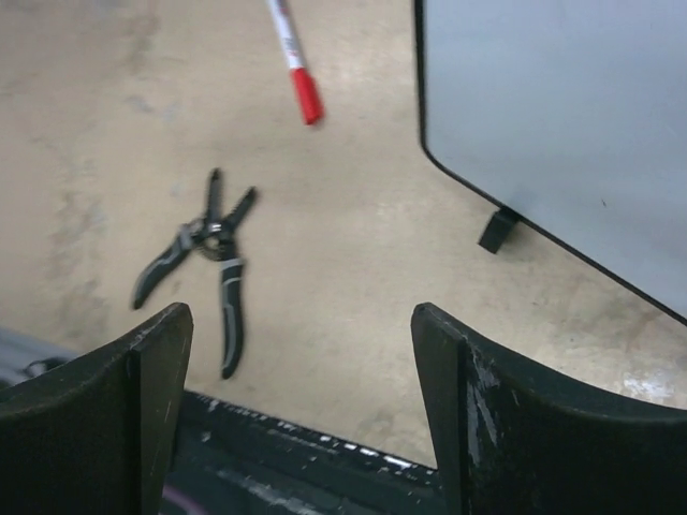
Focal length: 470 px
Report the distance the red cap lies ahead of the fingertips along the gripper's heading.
about 0.241m
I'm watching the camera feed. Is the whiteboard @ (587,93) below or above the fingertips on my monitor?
above
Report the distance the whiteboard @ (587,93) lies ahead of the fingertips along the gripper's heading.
about 0.066m
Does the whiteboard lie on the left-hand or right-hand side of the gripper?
right
